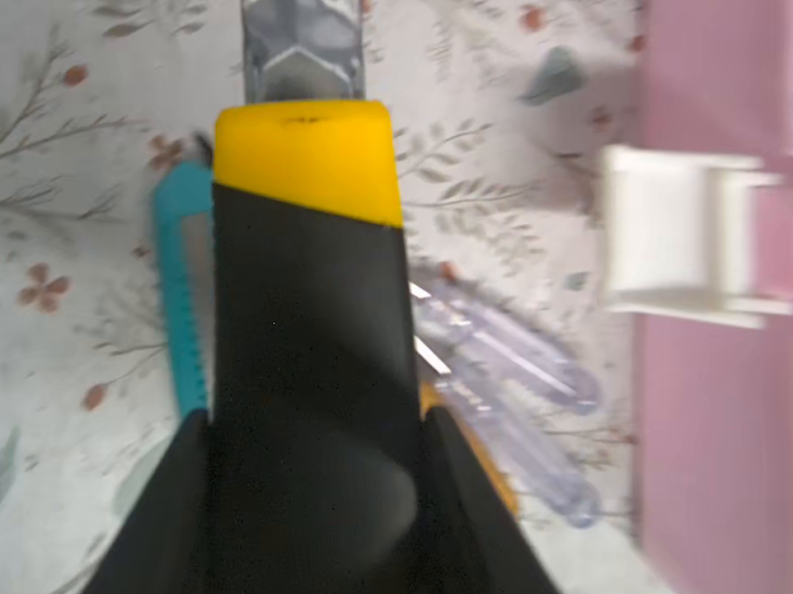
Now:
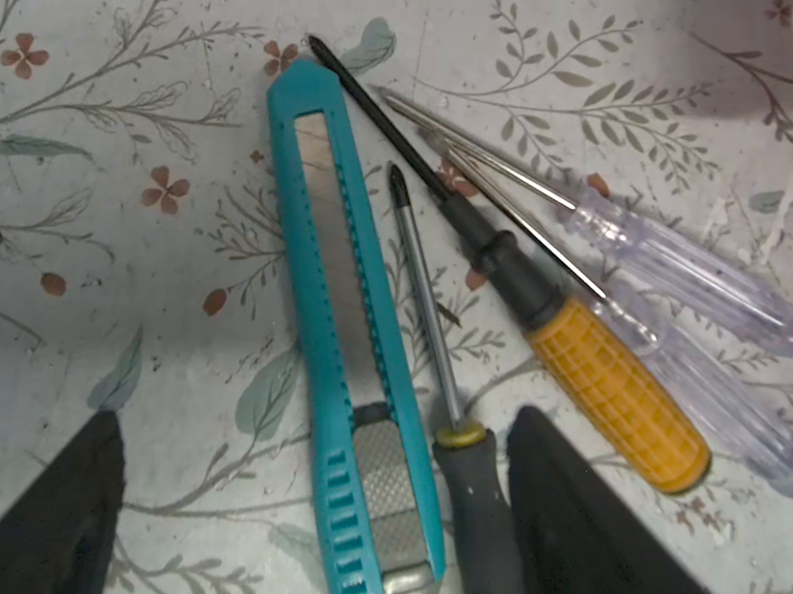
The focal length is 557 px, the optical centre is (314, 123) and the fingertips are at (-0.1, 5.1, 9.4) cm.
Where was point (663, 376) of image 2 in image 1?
[489, 438]
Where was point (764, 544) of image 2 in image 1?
[556, 560]
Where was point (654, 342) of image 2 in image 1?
[483, 411]
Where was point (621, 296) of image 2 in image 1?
[461, 370]
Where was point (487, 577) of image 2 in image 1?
out of view
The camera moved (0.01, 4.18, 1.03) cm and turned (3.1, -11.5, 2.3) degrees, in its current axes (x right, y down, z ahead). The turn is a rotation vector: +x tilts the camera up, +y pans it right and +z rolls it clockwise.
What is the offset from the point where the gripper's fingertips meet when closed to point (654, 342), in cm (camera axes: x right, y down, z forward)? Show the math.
Same point in image 1: (483, 411)
Lens distortion: small
Corrected for the turn = (483, 411) rotated by (-3.1, 11.5, -2.3) degrees = (637, 469)
Shift in y = 469 - 342 = 127 px
Pixels from centre = 469 - 123 = 346 px
Depth = (focal length × move down - pixels from centre × move ahead) / shift = (557 × 4.18 - 346 × 1.03) / 127 = (2328.26 - 356.38) / 127 = 1971.88 / 127 = 15.5 cm
Right of the camera ≈ 9.5 cm
Down from the camera ≈ 5.7 cm
Offset = (right, down, depth) - fingertips = (9.5, 5.7, 15.5) - (-0.1, 5.1, 9.4) = (9.6, 0.6, 6.1) cm
If I closed now, would that point be between the fingertips? no
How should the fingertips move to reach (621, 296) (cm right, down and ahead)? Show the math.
Same point in image 1: (461, 370)
Lens distortion: small
Corrected for the turn = (461, 370) rotated by (-3.1, 11.5, -2.3) degrees = (607, 420)
Shift in y = 420 - 296 = 124 px
Pixels from centre = 420 - 123 = 297 px
Depth = (focal length × move down - pixels from centre × move ahead) / shift = (557 × 4.18 - 297 × 1.03) / 124 = (2328.26 - 305.91) / 124 = 2022.35 / 124 = 16.3 cm
Right of the camera ≈ 9.0 cm
Down from the camera ≈ 4.7 cm
Offset = (right, down, depth) - fingertips = (9.0, 4.7, 16.3) - (-0.1, 5.1, 9.4) = (9.1, -0.4, 6.9) cm
If I closed now, would that point be between the fingertips? no
